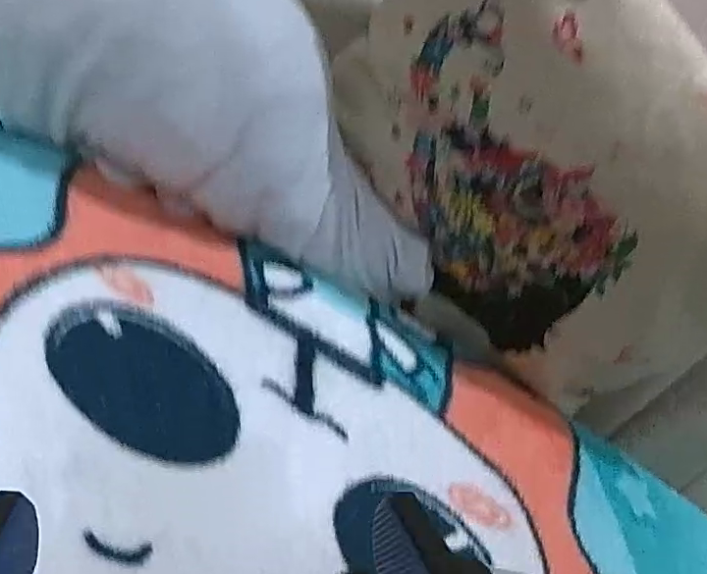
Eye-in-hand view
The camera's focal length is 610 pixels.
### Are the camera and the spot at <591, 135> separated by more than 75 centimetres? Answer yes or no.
No

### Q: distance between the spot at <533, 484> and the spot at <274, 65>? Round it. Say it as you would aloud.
Thirty-two centimetres

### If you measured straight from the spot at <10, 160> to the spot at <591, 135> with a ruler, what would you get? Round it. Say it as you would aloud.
Thirty-seven centimetres

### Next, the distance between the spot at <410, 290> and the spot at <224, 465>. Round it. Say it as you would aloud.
Twenty-two centimetres

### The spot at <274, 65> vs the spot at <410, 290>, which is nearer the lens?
The spot at <274, 65>

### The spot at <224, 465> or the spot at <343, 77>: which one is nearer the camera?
The spot at <224, 465>

